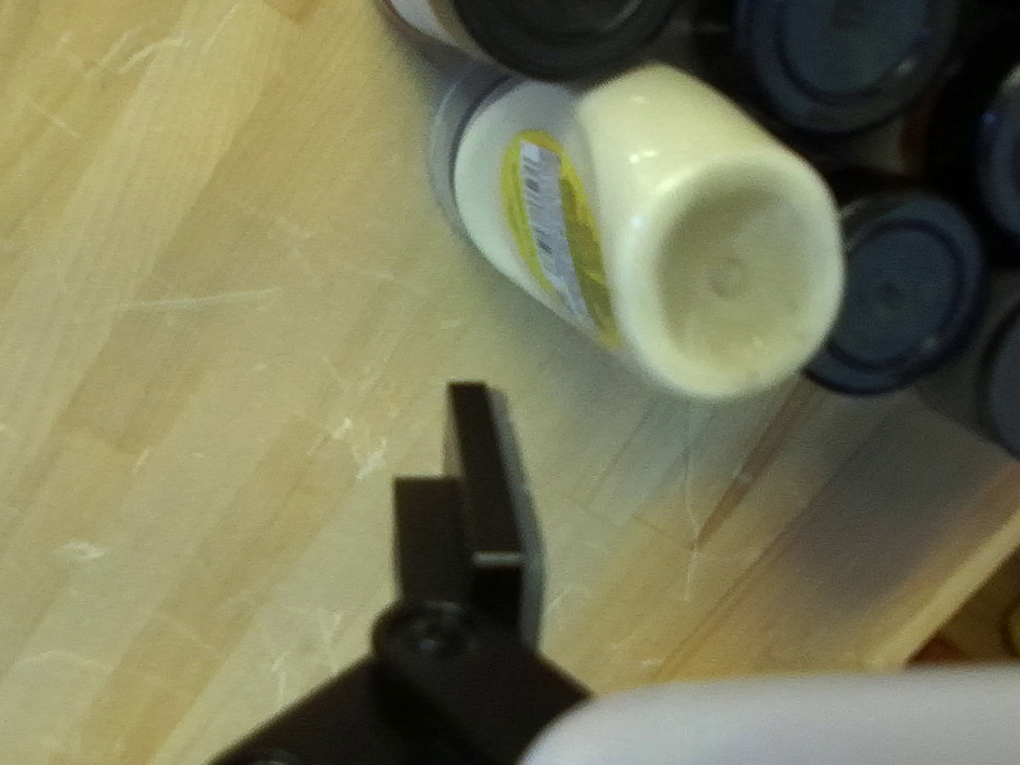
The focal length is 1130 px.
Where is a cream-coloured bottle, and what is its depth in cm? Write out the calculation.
Pixel: (730, 267)
Edge pixels: (576, 327), (735, 104)
Span in the image = √((735 - 576)² + (327 - 104)²) = 274 px
Actual span ≈ 4.8 cm
Distance from the camera = focal length × actual span / span in the image = 1130 × 4.8 / 274 = 19.8 cm
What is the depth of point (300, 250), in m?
0.31
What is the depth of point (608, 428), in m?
0.35
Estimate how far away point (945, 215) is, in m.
0.22
